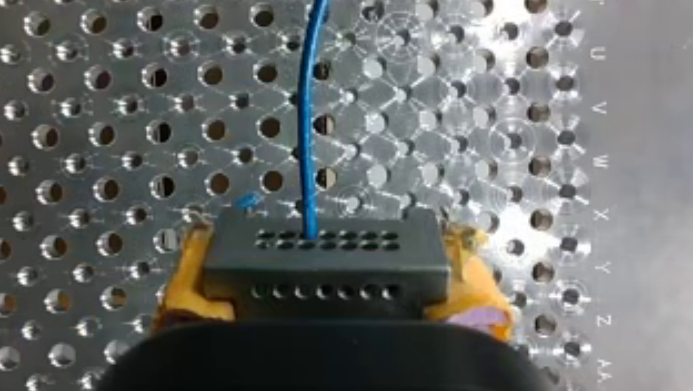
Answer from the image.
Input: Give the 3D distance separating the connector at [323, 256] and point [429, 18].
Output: 15.4 centimetres.
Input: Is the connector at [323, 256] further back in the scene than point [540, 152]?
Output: No.
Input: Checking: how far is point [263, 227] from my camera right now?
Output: 12.9 centimetres.
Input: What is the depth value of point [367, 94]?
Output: 24.8 centimetres.
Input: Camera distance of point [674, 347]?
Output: 27.3 centimetres.
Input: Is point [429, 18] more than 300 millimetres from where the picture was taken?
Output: No.
